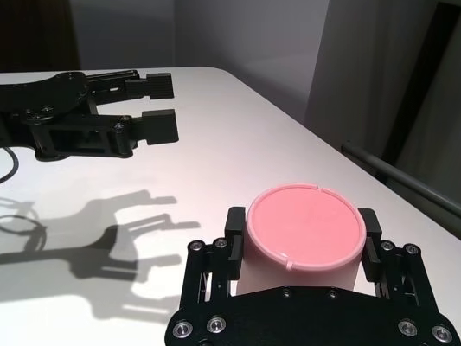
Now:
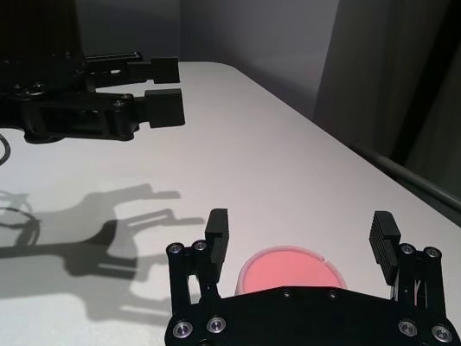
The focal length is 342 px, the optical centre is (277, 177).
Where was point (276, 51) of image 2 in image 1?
[268, 55]
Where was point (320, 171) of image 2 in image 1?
[310, 175]
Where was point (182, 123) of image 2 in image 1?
[176, 140]
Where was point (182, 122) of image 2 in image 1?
[176, 139]
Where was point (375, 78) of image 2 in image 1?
[365, 80]
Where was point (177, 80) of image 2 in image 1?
[171, 96]
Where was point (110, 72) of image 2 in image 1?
[109, 90]
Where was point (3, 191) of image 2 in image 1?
[10, 200]
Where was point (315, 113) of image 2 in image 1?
[306, 116]
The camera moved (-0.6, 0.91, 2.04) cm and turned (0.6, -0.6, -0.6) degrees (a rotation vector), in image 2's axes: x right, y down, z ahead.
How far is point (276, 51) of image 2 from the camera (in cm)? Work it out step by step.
Same point in image 1: (268, 55)
Lens distortion: small
Without the rotation = (268, 55) rotated by (-0.6, 0.6, 0.6) degrees = (273, 59)
Shift in y = 59 - 51 = 8 px, too small to triangulate
Estimated depth ≈ 63.1 cm
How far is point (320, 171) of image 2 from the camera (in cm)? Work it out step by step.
Same point in image 1: (310, 175)
Lens distortion: small
Without the rotation = (310, 175) rotated by (-0.6, 0.6, 0.6) degrees = (314, 179)
Shift in y = 179 - 171 = 8 px, too small to triangulate
Estimated depth ≈ 40.9 cm
